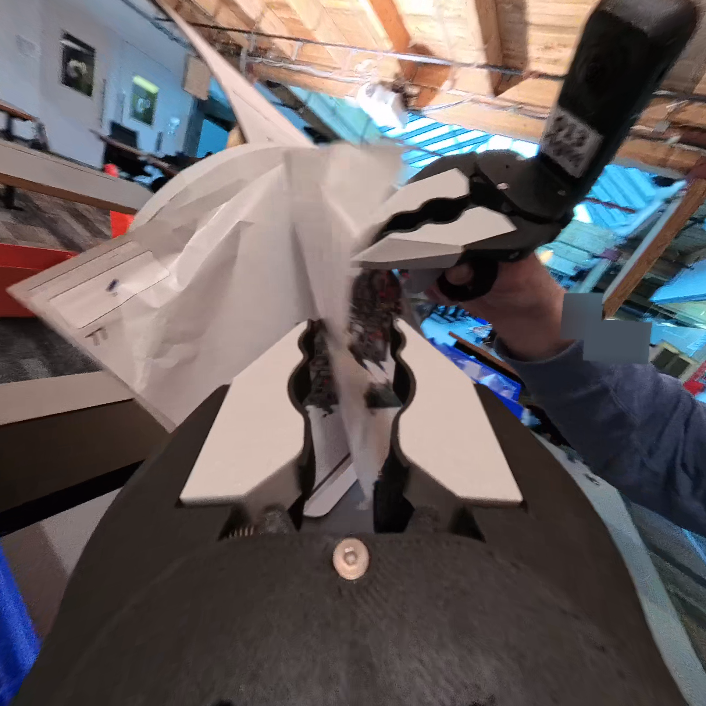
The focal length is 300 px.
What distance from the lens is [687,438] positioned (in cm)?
31.3

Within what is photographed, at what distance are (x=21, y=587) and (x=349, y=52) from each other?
21.402 feet

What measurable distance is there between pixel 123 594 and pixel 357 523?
12.99 inches

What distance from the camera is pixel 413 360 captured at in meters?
0.10

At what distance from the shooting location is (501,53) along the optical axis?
3.42m

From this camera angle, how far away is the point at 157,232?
0.552 ft

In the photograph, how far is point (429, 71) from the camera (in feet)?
13.75

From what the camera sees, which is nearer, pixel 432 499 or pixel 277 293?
pixel 432 499

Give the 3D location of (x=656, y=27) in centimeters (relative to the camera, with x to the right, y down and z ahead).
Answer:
(12.9, -13.8, 12.6)

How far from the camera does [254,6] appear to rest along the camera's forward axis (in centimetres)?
447.4

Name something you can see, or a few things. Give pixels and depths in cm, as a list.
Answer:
- crumpled white paper bag [244, 263]: 17.6 cm

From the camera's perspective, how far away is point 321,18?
413.6 cm

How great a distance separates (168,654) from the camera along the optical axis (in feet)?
0.13

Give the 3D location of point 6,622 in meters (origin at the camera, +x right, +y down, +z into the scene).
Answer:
(-0.132, 0.102, 0.112)

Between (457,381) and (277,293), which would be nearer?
(457,381)

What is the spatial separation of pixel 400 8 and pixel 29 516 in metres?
5.37

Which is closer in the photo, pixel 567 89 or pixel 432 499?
pixel 432 499

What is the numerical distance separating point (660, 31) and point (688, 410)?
0.35m
